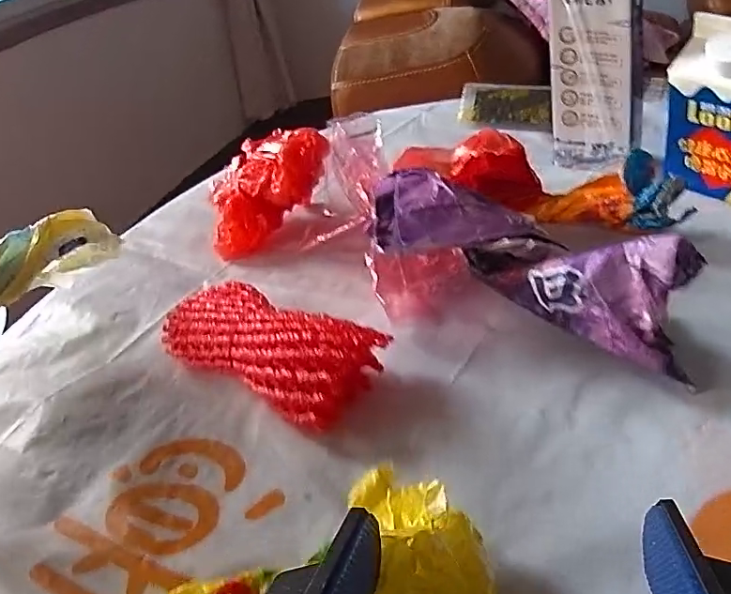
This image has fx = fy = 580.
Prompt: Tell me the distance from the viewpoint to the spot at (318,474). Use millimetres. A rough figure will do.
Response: 190 mm or so.

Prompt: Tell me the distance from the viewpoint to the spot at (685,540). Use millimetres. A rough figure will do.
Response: 81 mm or so.

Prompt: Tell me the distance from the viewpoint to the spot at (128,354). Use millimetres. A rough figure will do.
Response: 278 mm or so.

